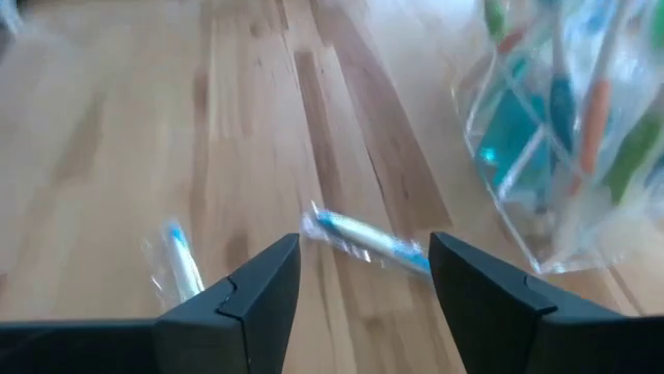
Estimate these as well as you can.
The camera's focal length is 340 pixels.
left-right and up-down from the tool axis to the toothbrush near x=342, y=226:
left by 0.8 cm; down by 5.3 cm
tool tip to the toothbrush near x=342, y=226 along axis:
11.5 cm
